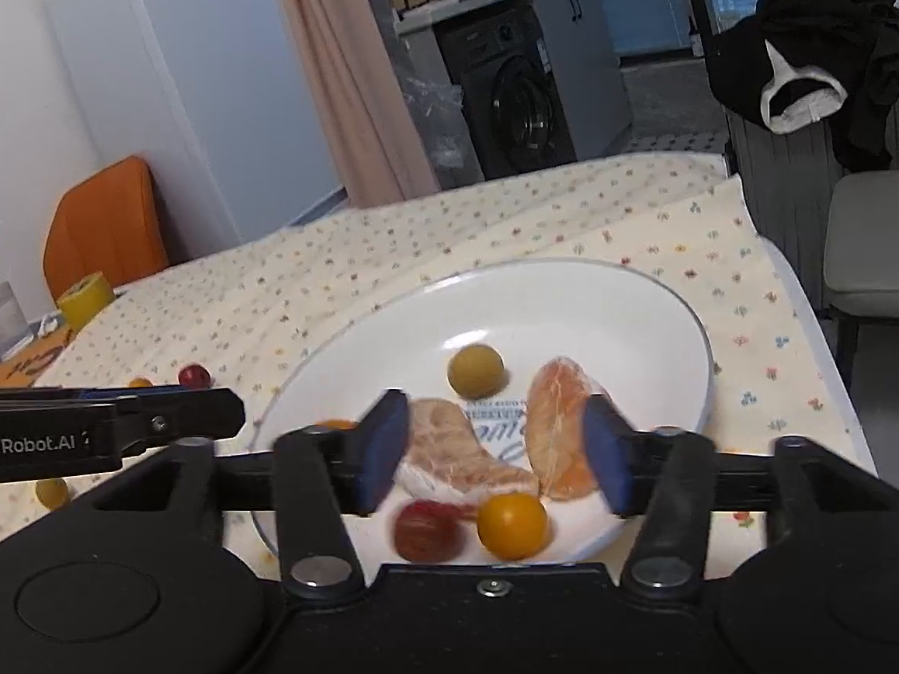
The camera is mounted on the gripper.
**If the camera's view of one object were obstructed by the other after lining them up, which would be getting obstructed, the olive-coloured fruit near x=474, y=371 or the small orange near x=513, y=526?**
the olive-coloured fruit

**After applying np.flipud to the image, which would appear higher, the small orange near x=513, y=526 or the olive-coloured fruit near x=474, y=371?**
the small orange

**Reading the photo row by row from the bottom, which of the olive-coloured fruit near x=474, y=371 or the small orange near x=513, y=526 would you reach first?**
the small orange

